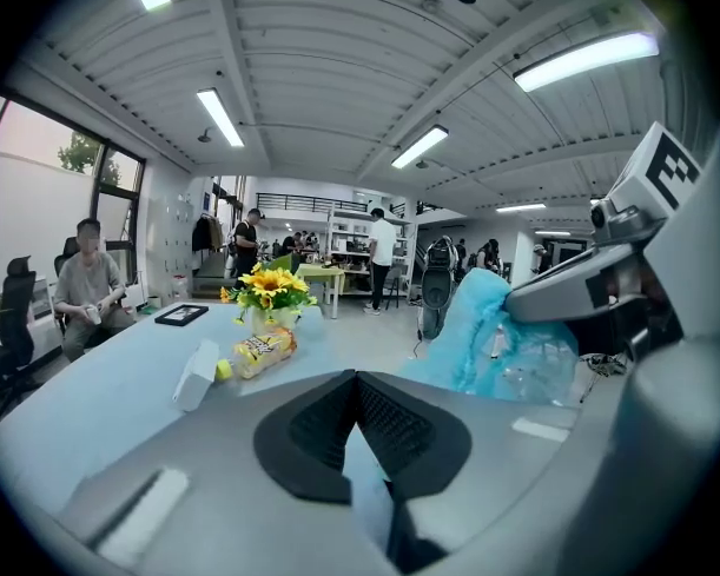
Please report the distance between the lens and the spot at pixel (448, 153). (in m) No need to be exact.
2.38
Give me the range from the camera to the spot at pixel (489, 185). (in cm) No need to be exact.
314
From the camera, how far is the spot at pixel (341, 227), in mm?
3567
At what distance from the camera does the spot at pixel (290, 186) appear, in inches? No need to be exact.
188
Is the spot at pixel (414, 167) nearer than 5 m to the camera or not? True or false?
true
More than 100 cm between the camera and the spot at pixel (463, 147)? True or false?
true
